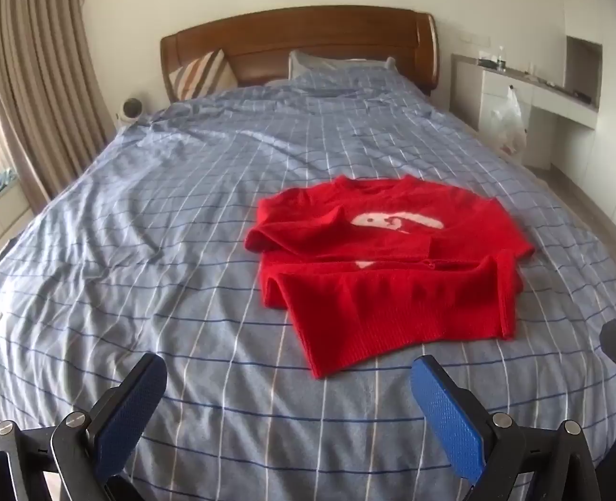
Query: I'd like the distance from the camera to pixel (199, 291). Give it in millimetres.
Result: The distance from the camera to pixel (199, 291) is 360 millimetres.
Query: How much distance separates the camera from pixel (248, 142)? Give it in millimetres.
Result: The estimated depth of pixel (248, 142) from the camera is 824 millimetres.
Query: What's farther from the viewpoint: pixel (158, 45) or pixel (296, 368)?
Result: Between pixel (158, 45) and pixel (296, 368), the object deeper in the scene is pixel (158, 45).
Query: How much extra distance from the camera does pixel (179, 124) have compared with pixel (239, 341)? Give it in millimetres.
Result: The difference in camera distance, pixel (179, 124) minus pixel (239, 341), is 780 millimetres.
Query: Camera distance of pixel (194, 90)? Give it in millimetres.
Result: The picture puts pixel (194, 90) at a depth of 1544 millimetres.
